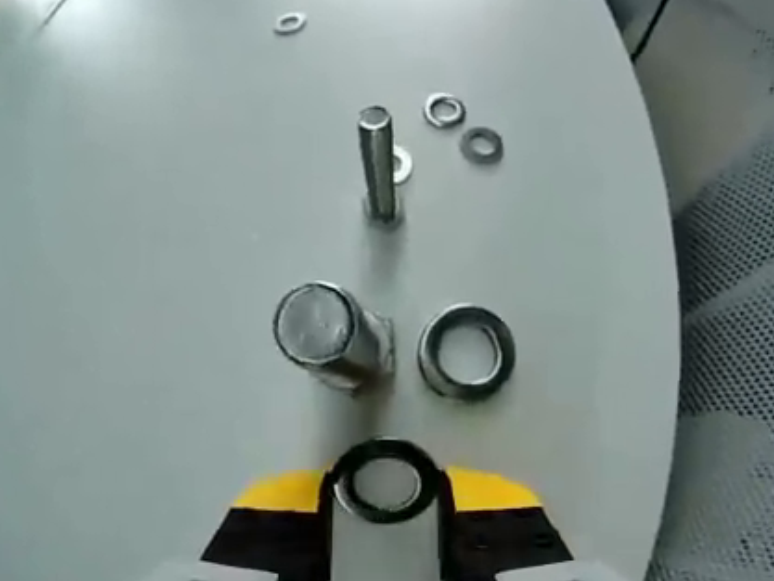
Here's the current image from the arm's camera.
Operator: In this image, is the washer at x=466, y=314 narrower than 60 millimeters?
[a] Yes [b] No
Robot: [a]
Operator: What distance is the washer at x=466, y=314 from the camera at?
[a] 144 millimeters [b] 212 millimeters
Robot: [a]
